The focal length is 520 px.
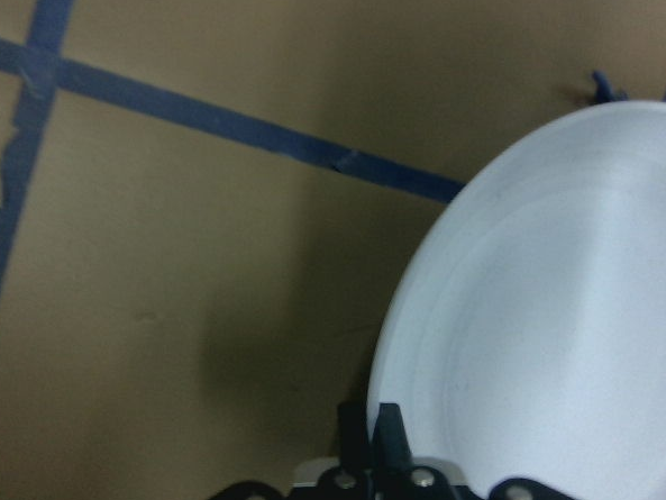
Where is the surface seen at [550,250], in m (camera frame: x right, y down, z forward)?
(0.089, 0.000, 0.214)

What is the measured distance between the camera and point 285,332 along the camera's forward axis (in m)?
0.197

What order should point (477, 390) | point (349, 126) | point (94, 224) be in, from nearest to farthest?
point (94, 224) → point (349, 126) → point (477, 390)

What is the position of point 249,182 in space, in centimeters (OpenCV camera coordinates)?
(-2.9, -2.4, 18.4)

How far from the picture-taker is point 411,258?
210mm

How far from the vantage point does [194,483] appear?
0.196m

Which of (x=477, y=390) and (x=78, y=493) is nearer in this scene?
(x=78, y=493)

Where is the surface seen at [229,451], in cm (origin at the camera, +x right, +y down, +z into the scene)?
(-3.9, 7.6, 19.8)

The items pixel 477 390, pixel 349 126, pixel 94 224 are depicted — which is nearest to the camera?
pixel 94 224

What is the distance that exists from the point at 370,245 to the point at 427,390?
6.1cm

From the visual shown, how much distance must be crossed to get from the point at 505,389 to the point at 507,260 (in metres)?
0.054

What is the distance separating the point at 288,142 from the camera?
0.607ft

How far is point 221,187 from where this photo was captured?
0.593 ft

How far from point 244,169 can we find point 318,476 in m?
0.106

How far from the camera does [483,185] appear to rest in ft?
0.649

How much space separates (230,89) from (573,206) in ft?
0.470

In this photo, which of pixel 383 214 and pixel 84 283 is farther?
pixel 383 214

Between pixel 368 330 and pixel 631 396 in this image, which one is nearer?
pixel 368 330

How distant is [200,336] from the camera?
187mm

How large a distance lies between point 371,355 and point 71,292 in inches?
4.41

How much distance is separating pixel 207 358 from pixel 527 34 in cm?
17.7

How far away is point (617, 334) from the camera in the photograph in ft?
0.741

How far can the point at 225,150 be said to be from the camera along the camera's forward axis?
179 millimetres
